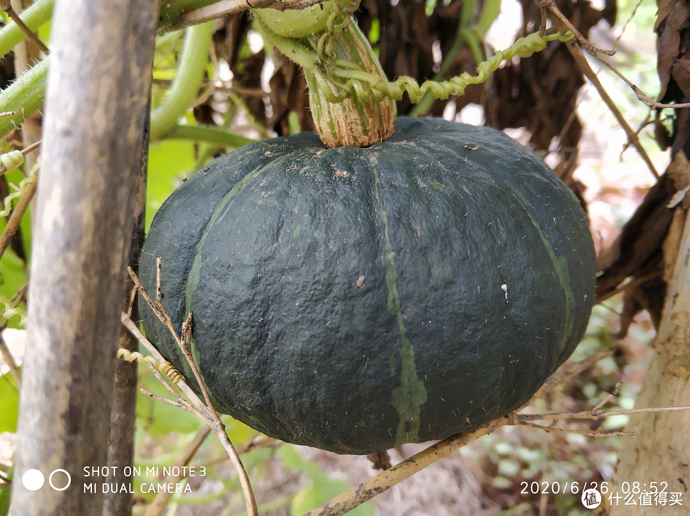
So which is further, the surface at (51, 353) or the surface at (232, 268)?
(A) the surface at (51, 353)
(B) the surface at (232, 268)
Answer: (B) the surface at (232, 268)
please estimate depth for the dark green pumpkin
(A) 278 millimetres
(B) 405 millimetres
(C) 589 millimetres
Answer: (A) 278 millimetres
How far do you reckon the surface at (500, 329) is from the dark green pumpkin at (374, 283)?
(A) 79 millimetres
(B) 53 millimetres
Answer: (B) 53 millimetres
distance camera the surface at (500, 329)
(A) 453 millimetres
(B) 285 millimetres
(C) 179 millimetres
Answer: (B) 285 millimetres
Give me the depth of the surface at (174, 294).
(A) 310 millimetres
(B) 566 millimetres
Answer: (A) 310 millimetres
